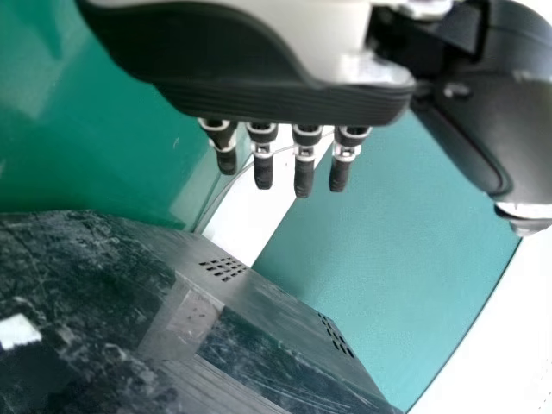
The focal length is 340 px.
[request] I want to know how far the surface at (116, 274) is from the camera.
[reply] 156 mm
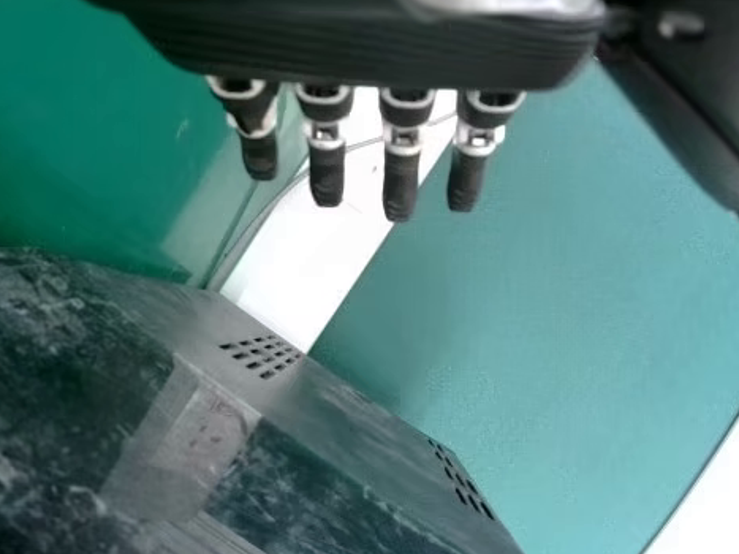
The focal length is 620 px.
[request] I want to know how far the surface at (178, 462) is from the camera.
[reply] 154 mm
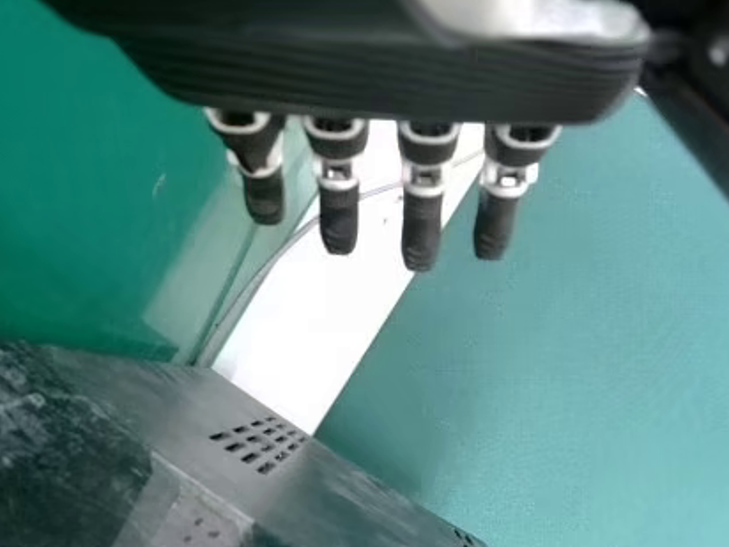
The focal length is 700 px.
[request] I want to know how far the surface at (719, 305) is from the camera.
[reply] 612 mm
